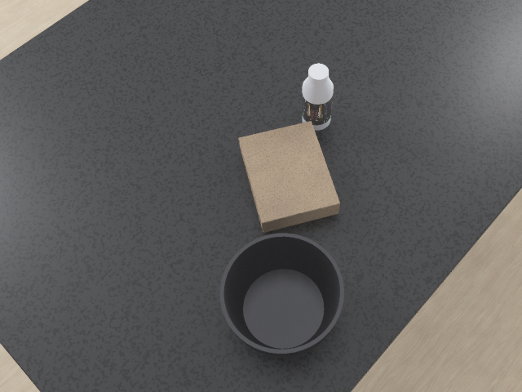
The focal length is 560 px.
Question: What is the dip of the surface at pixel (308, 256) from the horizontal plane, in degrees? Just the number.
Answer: 79

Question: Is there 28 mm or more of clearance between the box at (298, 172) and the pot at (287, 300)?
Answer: yes

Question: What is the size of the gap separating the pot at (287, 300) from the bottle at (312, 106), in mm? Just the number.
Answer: 221

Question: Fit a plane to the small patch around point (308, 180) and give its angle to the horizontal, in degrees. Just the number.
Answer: 0

